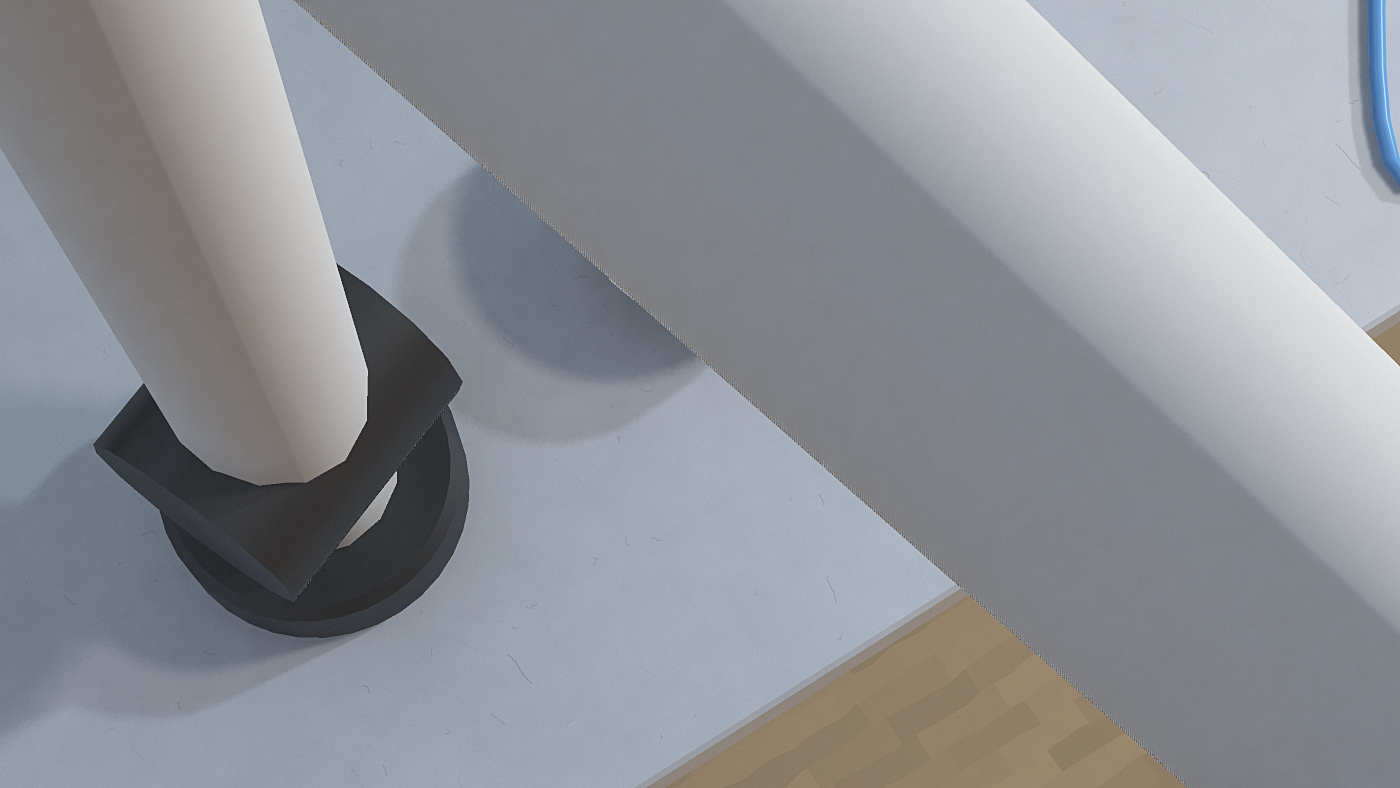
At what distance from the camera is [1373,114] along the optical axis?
0.967 metres

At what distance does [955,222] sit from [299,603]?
0.604m

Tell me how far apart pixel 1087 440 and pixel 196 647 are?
64.2cm

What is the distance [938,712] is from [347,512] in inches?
31.43

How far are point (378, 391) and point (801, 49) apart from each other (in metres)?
0.522

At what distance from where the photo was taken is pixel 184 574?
3.009 ft

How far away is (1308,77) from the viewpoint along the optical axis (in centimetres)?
97.7

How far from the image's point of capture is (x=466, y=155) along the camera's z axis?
0.967 meters

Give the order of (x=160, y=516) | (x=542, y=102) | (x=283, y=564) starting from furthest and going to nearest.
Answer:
(x=160, y=516)
(x=283, y=564)
(x=542, y=102)

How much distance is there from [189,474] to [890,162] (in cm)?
51.8

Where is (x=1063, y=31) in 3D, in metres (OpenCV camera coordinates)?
(0.141, -0.141, 0.982)

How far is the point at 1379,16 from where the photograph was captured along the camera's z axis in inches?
38.46

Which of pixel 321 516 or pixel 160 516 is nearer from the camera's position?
pixel 321 516

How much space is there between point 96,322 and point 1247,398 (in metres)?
0.693

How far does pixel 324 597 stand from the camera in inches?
34.59

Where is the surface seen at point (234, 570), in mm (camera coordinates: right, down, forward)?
(-163, 62, 882)

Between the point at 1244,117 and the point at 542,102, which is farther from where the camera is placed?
the point at 1244,117

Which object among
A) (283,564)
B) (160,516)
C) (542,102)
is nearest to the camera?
(542,102)

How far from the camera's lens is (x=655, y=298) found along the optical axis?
0.322m

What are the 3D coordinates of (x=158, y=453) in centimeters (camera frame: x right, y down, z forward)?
(-16.9, 1.9, 78.8)

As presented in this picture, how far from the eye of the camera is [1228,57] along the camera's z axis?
97.9 cm

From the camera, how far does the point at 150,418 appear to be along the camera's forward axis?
79.8 cm
